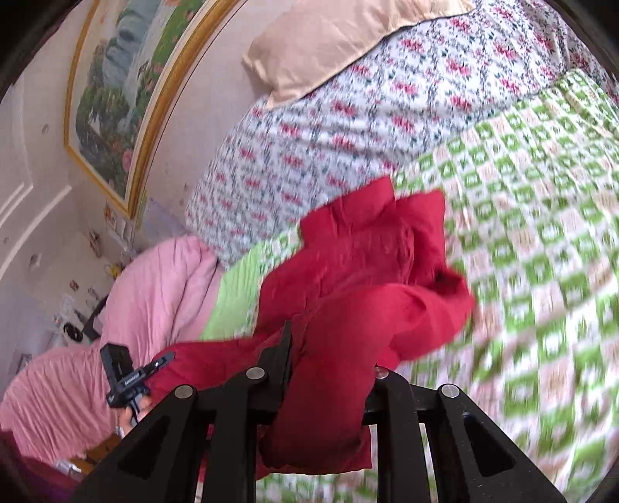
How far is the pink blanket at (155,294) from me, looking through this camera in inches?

30.8

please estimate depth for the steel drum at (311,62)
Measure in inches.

not in this picture

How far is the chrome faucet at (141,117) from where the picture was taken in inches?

no chrome faucet in view

